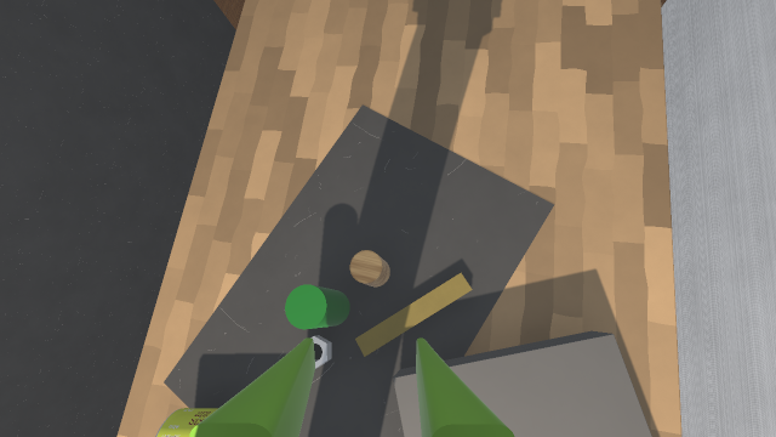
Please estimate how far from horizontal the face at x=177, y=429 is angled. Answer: 38°.
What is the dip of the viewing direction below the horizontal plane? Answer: 72°.
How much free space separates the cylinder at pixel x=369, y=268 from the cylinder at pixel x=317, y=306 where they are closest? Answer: 2.9 cm.
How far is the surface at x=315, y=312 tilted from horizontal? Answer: 1°.
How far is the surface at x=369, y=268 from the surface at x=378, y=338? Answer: 8.6 cm.
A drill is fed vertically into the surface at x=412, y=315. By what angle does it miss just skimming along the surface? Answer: 89°.
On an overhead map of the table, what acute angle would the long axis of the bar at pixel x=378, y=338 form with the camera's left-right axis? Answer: 31°.
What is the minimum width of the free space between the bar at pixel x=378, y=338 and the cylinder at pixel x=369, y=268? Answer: 3.8 cm.
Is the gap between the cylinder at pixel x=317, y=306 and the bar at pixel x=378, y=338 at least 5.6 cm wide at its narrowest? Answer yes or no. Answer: No.
